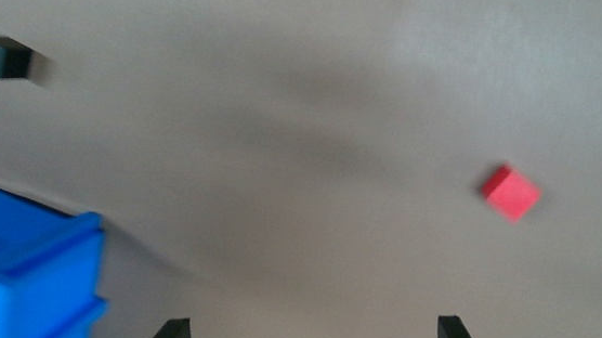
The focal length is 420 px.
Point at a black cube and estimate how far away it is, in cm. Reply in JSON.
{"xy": [11, 55], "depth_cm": 43.9}
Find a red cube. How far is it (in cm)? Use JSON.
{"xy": [509, 192], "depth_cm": 38.2}
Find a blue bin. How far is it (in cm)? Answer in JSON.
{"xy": [48, 250], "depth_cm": 42.9}
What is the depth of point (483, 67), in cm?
38.2
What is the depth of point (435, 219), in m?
0.429
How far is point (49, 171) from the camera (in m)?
0.498
